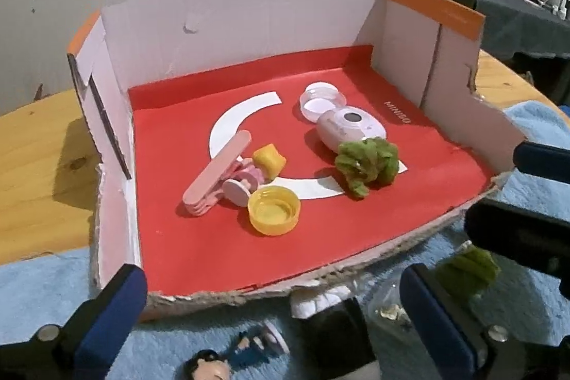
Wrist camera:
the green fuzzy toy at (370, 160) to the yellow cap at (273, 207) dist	67mm.
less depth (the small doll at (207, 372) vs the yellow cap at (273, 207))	The small doll.
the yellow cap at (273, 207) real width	30mm.
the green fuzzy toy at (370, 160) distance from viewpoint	189mm.
